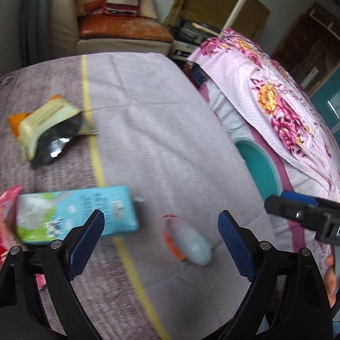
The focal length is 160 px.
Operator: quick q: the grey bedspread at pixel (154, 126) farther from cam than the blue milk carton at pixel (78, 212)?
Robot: Yes.
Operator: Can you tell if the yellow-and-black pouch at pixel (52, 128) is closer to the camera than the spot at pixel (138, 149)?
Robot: Yes.
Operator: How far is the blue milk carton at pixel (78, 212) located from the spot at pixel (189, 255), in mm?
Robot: ~115 mm.
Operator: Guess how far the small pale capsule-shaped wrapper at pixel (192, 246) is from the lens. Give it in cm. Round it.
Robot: ~15 cm.
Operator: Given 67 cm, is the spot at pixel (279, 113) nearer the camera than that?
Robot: Yes.
